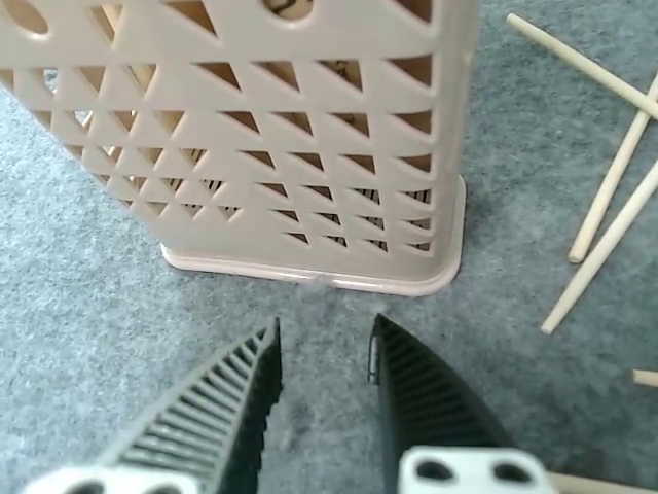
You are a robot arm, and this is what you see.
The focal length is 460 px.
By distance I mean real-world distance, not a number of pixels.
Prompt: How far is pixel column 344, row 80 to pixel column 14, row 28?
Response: 8.4 centimeters

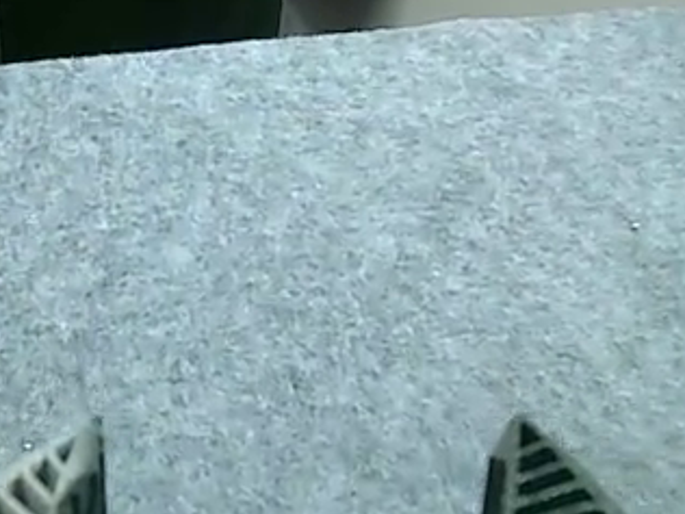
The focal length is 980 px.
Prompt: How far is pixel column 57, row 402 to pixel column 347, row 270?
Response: 9.6 centimeters

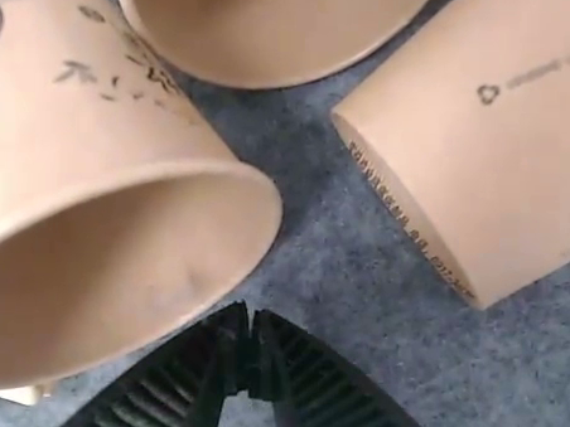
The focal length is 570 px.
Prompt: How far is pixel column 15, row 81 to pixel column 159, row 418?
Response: 6.1 centimeters

